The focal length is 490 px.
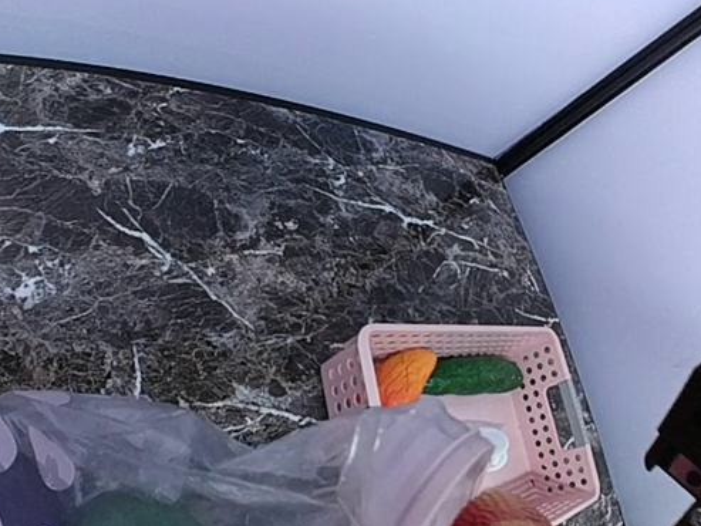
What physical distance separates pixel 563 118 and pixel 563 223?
0.616ft

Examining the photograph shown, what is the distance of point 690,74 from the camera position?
2.010 ft

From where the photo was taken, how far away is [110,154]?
1.338 feet

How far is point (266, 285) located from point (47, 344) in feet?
0.670

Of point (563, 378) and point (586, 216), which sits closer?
point (563, 378)

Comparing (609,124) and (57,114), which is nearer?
(57,114)

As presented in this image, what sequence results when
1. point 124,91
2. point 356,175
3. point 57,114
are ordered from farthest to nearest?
point 356,175 → point 124,91 → point 57,114

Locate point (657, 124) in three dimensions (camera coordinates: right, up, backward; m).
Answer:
(0.494, 0.232, -0.663)

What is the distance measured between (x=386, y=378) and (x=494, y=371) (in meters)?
0.157

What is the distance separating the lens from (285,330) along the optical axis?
43.4 centimetres

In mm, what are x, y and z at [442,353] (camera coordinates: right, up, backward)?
(95, -93, -493)

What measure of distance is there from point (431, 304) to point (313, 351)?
0.180 meters

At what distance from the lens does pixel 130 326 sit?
35.3 centimetres

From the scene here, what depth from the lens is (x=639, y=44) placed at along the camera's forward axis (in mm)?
643

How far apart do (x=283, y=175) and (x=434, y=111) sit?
0.305 meters

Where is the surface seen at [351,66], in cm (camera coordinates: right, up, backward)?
(0.0, 25.0, -58.7)

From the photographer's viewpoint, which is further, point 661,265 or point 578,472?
point 661,265

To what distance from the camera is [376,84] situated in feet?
2.053

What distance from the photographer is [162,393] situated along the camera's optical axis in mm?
344

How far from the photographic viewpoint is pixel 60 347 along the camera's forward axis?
0.312 metres

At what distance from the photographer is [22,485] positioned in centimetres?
23.4

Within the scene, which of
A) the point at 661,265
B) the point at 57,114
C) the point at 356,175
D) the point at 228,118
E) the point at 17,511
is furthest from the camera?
the point at 661,265

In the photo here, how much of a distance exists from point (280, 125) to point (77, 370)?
360 millimetres
